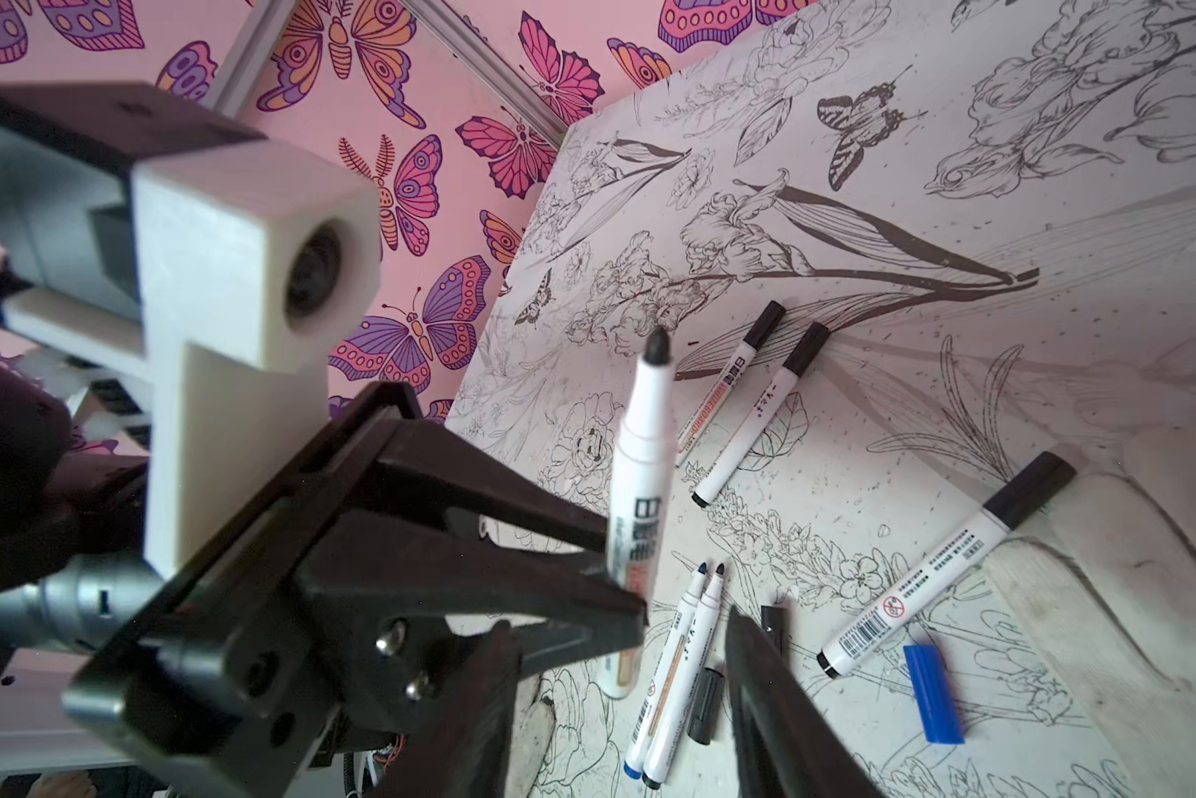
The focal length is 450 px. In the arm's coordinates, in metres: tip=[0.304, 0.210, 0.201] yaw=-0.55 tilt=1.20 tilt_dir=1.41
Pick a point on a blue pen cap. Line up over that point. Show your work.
Blue pen cap: at (938, 713)
Going straight down, the gripper lands at: (901, 680)
Error right in the image ≈ 0.014 m
Error up in the image ≈ -0.011 m
Image right, in the arm's axes = (cos(yaw), sin(yaw)) = (cos(-0.55), sin(-0.55)) = (0.853, -0.523)
Image up, in the arm's axes = (-sin(yaw), cos(yaw)) = (0.523, 0.853)
Move = error right × image right + error up × image up = 0.014 × (0.853, -0.523) + (-0.011) × (0.523, 0.853) = (0.006, -0.017) m
Target = tip + move = (0.304, 0.210) + (0.006, -0.017) = (0.310, 0.193) m
Length of the move = √(0.006² + (-0.017)²) = 0.018 m
Already lined up (within 0.02 m)? 0.018 < 0.02, so yes
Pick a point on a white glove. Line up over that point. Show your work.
White glove: at (1146, 641)
Going straight down, the gripper lands at: (901, 680)
Error right in the image ≈ 0.085 m
Error up in the image ≈ 0.010 m
Image right, in the arm's axes = (cos(yaw), sin(yaw)) = (cos(-0.55), sin(-0.55)) = (0.853, -0.523)
Image up, in the arm's axes = (-sin(yaw), cos(yaw)) = (0.523, 0.853)
Move = error right × image right + error up × image up = 0.085 × (0.853, -0.523) + 0.010 × (0.523, 0.853) = (0.078, -0.036) m
Target = tip + move = (0.304, 0.210) + (0.078, -0.036) = (0.382, 0.174) m
Length of the move = √(0.078² + (-0.036)²) = 0.086 m
Already lined up (within 0.02 m)? 0.086 ≥ 0.02, so no
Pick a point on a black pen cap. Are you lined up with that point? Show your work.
Black pen cap: at (810, 344)
Going straight down, the gripper lands at: (901, 680)
Error right in the image ≈ 0.003 m
Error up in the image ≈ 0.172 m
Image right, in the arm's axes = (cos(yaw), sin(yaw)) = (cos(-0.55), sin(-0.55)) = (0.853, -0.523)
Image up, in the arm's axes = (-sin(yaw), cos(yaw)) = (0.523, 0.853)
Move = error right × image right + error up × image up = 0.003 × (0.853, -0.523) + 0.172 × (0.523, 0.853) = (0.093, 0.145) m
Target = tip + move = (0.304, 0.210) + (0.093, 0.145) = (0.397, 0.355) m
Length of the move = √(0.093² + 0.145²) = 0.172 m
Lined up (within 0.02 m)? 0.172 ≥ 0.02, so no
